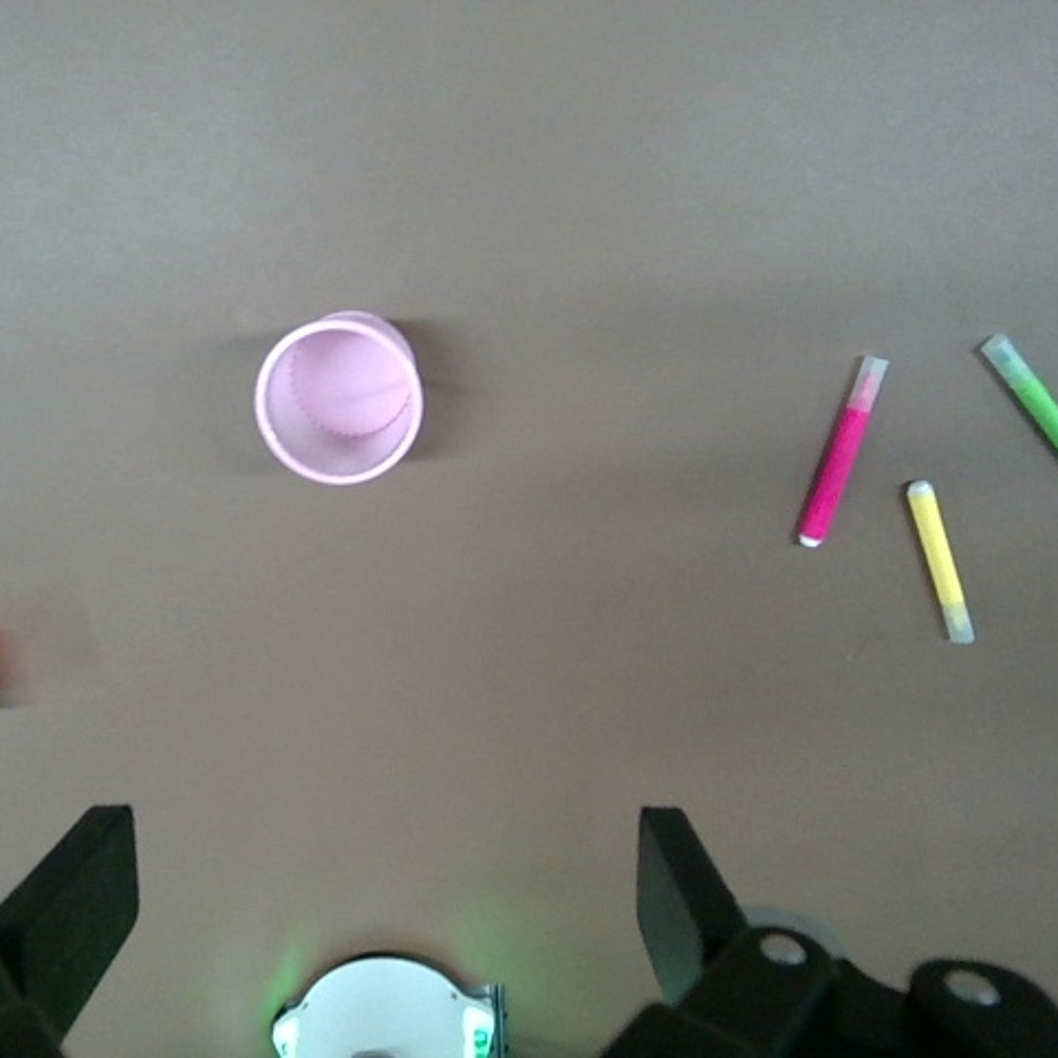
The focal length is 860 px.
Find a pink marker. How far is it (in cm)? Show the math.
Position in the image: (854, 419)
Opposite edges: (807, 546), (876, 358)
Apparent size = √((876 − 807)² + (546 − 358)²) = 200 px
Physical size ≈ 13.2 cm
Depth = focal length × physical size ÷ apparent size = 860 × 13.2 ÷ 200 = 56.8 cm
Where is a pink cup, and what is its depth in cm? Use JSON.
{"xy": [338, 402], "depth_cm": 55.4}
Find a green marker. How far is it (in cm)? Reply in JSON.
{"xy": [999, 351], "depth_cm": 55.4}
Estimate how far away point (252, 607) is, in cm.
60.7
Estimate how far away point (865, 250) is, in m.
0.538
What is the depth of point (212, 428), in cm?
56.5
